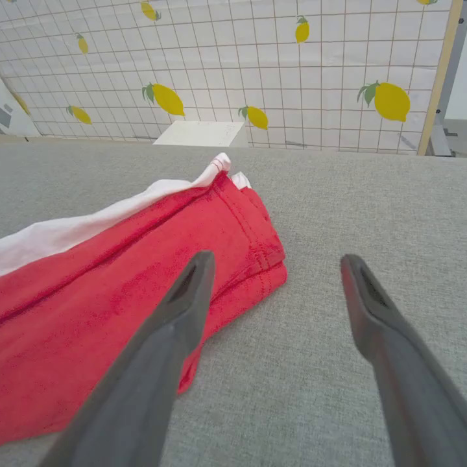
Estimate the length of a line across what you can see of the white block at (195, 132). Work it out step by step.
True size ≈ 23.3 cm
Endpoints: (163, 132), (246, 134)
Apparent size = √((246 - 163)² + (134 - 132)²) = 83 px
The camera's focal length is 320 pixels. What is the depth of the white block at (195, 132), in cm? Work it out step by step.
Depth = focal length × true size / apparent size = 320 × 23.3 / 83 = 89.8 cm
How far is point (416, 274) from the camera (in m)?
0.21
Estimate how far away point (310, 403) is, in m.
0.16
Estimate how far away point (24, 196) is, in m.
0.33
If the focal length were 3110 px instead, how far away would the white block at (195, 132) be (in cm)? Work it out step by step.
Depth = focal length × true size / apparent size = 3110 × 23.3 / 83 = 873.0 cm
